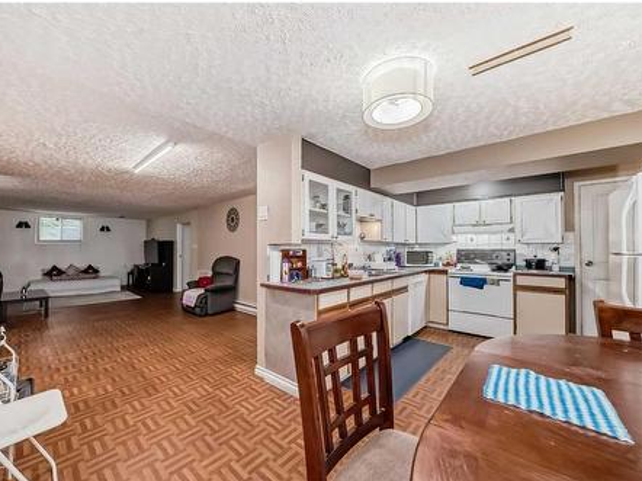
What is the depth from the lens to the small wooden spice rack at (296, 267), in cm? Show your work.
Edge pixels: (293, 248), (293, 282)
True size parallel to the image plane ≈ 34.9 cm
Apparent size = 282 − 248 = 34 px
Focal length ≈ 280 px
Depth = focal length × true size / apparent size = 280 × 34.9 / 34 = 287.4 cm
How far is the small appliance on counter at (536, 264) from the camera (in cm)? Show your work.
Edge pixels: (524, 263), (546, 264)
True size parallel to the image plane ≈ 30.2 cm
Apparent size = √((546 − 524)² + (264 − 263)²) = 22 px
Depth = focal length × true size / apparent size = 280 × 30.2 / 22 = 384.4 cm
